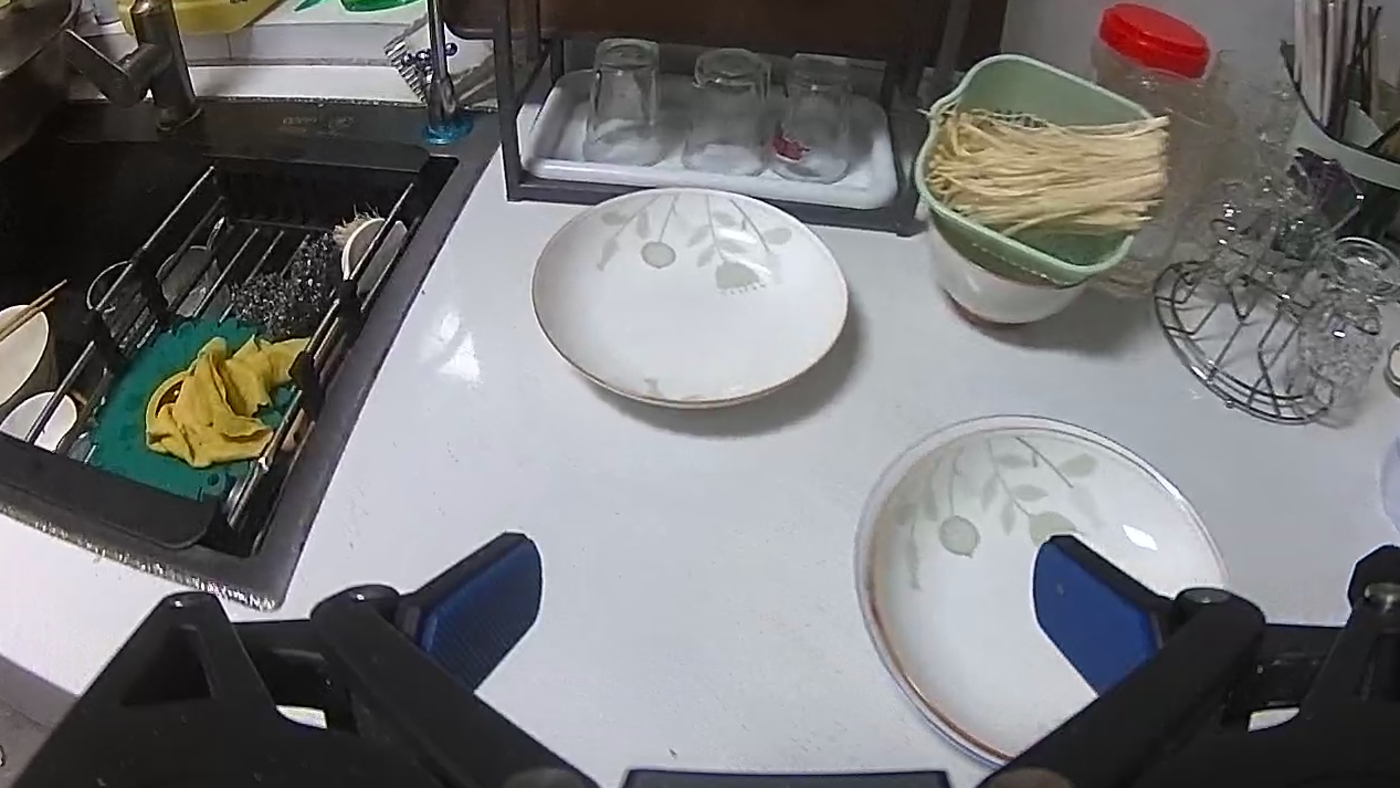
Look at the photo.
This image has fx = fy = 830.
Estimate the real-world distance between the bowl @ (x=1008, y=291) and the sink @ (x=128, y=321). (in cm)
64.8cm
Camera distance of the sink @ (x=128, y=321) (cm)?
49.6cm
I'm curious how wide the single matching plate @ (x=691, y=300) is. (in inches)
7.3in
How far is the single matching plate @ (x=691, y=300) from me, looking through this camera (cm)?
51.9cm
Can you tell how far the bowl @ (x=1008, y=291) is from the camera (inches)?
19.0in
